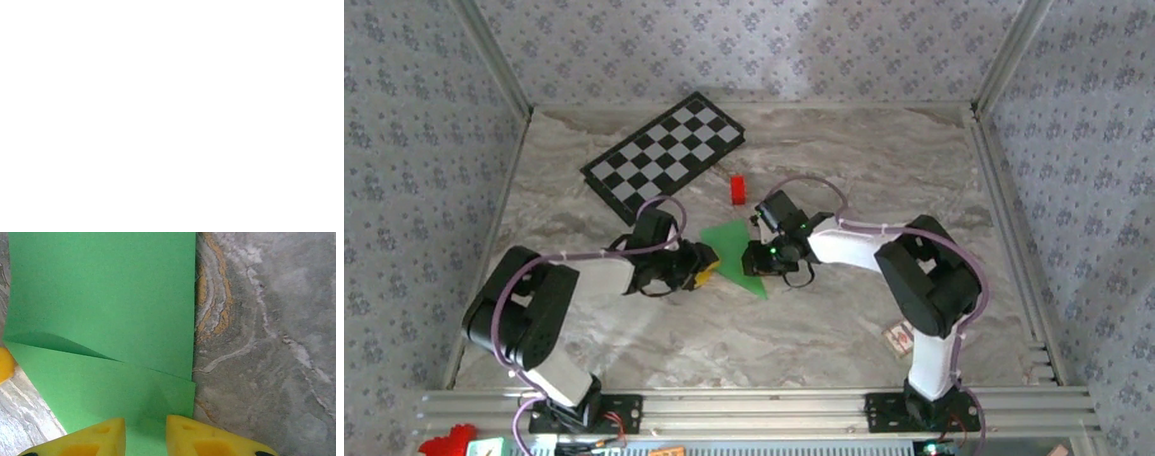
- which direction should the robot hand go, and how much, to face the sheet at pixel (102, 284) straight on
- 1.8 cm left, then 5.1 cm up
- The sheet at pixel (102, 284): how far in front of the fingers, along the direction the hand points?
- 2.9 cm
